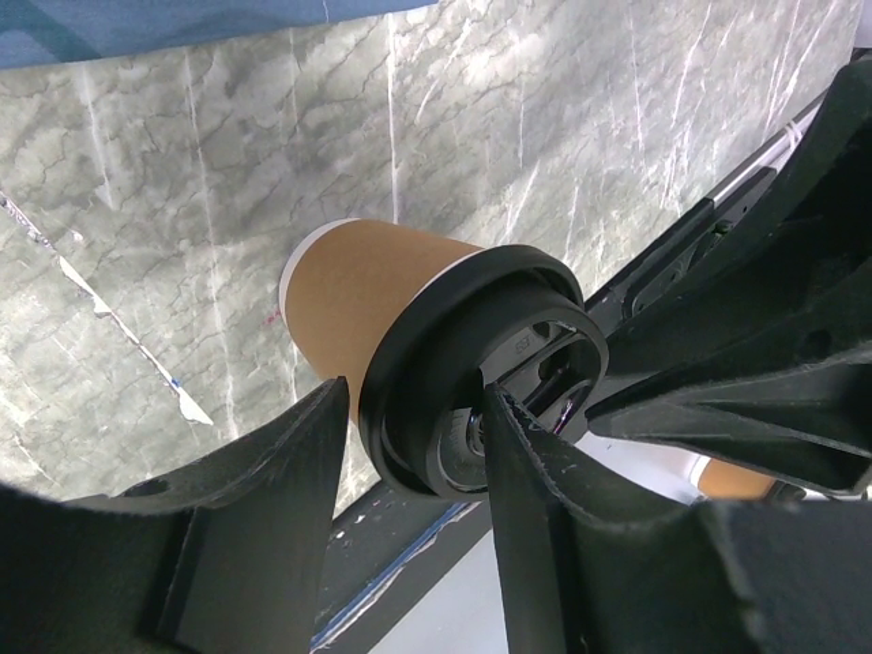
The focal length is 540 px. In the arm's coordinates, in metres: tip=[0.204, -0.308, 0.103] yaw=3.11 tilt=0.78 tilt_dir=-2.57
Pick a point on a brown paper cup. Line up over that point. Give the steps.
Brown paper cup: pixel (356, 271)
Where the gripper would land: (413, 393)
Error right in the image ≈ 0.008 m, after correcting for the viewing angle (in raw pixels, the point is left of the landing spot)
Error up in the image ≈ 0.021 m
Image right, in the arm's axes = (cos(yaw), sin(yaw)) = (cos(3.11), sin(3.11)) = (-1.000, 0.032)
Image up, in the arm's axes = (-sin(yaw), cos(yaw)) = (-0.032, -1.000)
Move = error right * image right + error up * image up = 0.008 * (-1.000, 0.032) + 0.021 * (-0.032, -1.000) = (-0.009, -0.021) m
Target = tip + move = (0.204, -0.308) + (-0.009, -0.021) = (0.195, -0.329) m
Length of the move = sqrt((-0.009)^2 + (-0.021)^2) = 0.023 m
Lined up to begin with (within 0.02 m)? 0.023 >= 0.02, so no
